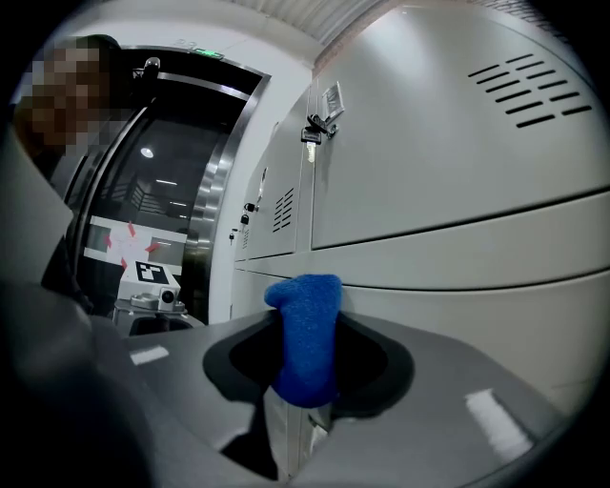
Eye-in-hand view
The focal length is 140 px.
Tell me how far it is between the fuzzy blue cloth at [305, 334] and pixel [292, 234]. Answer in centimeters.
12.7 centimeters
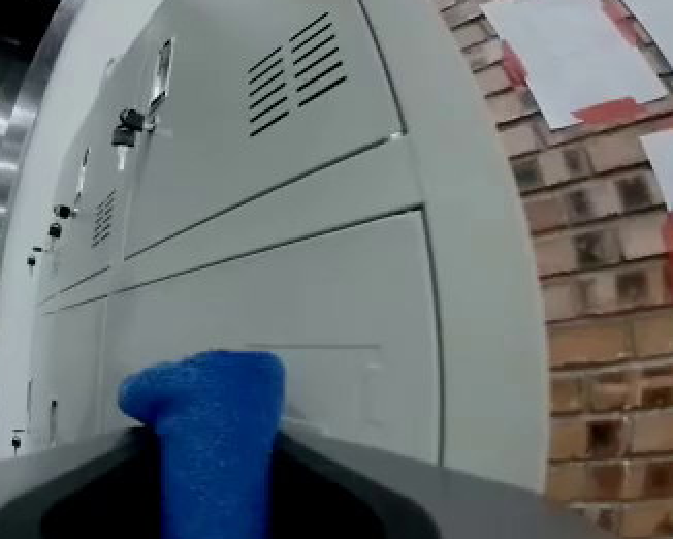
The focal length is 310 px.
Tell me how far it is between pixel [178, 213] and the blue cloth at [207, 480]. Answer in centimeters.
18.5 centimeters
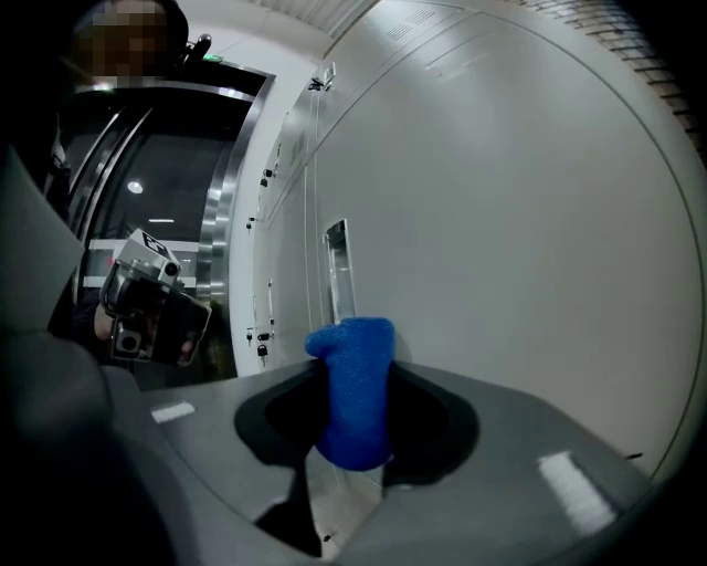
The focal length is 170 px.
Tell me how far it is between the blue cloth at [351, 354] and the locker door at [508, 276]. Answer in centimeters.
9.1 centimeters
